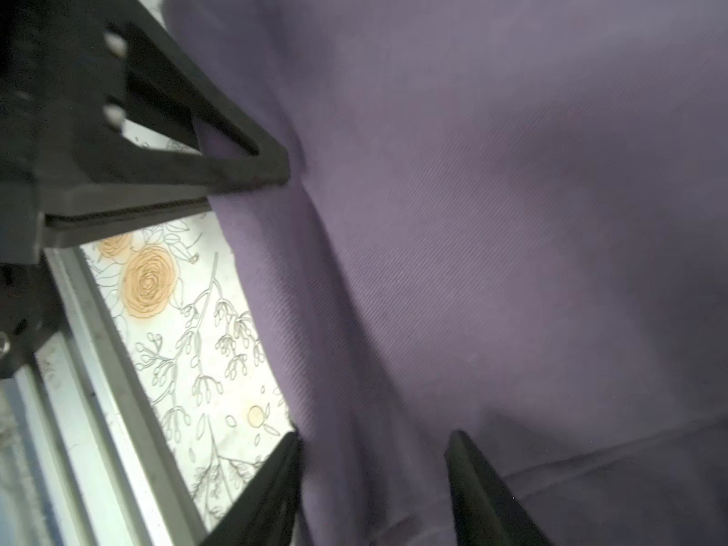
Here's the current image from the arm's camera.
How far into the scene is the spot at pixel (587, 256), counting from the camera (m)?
0.105 m

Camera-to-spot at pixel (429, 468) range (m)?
0.116 m

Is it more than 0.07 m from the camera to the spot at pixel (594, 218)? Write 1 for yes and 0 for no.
1

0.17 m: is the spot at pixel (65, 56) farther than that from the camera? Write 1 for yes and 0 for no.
0

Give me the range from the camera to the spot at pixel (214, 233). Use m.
0.169 m

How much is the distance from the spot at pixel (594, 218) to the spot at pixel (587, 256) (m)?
0.013 m

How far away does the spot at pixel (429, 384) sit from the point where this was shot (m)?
0.118 m

